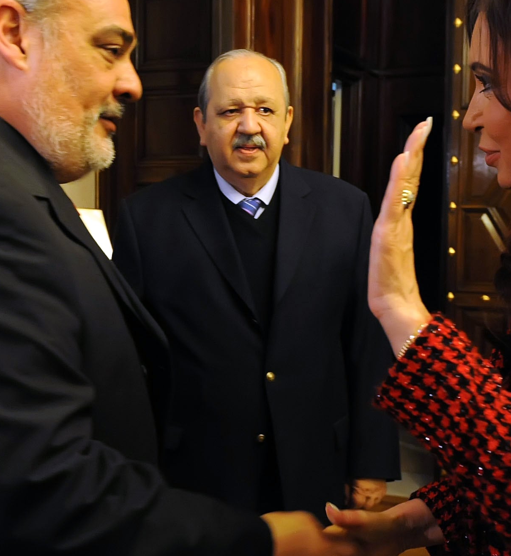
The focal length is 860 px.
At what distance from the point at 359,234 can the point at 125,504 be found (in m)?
1.74

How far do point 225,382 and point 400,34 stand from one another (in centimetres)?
511

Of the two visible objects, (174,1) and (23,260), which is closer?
(23,260)

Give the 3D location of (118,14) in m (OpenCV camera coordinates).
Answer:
(-0.26, -0.51, 1.66)

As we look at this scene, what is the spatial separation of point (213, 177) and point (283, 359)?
0.68 meters

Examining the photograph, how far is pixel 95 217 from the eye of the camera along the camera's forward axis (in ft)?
10.2

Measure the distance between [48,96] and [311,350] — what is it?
130 cm

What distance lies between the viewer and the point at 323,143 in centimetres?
532

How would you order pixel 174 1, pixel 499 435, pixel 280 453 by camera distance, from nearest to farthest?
1. pixel 499 435
2. pixel 280 453
3. pixel 174 1

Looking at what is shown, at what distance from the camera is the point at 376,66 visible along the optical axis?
22.9 ft

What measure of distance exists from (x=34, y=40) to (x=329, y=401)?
1.51 meters

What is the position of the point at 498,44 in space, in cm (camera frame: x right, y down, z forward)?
(35, -34, 123)

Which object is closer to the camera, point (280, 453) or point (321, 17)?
point (280, 453)

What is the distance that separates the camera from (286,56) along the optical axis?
16.1 feet

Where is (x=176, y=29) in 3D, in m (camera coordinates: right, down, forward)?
(-0.43, -1.36, 4.67)

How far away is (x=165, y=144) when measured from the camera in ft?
15.5

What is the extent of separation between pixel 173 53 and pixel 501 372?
146 inches

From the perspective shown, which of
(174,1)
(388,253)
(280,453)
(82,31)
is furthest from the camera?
(174,1)

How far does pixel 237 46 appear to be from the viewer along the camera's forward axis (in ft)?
14.4

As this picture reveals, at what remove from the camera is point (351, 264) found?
2747mm

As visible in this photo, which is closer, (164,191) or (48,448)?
(48,448)

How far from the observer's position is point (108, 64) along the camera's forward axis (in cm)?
167

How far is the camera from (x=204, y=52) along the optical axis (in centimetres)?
460
